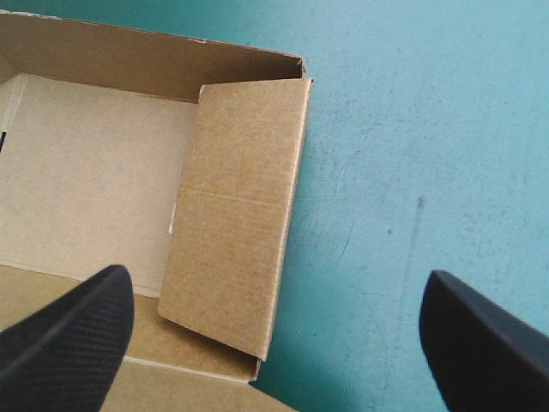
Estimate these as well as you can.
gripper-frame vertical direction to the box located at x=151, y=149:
down
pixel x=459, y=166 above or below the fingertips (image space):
above
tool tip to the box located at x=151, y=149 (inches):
11.8
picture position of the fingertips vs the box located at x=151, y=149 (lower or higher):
lower
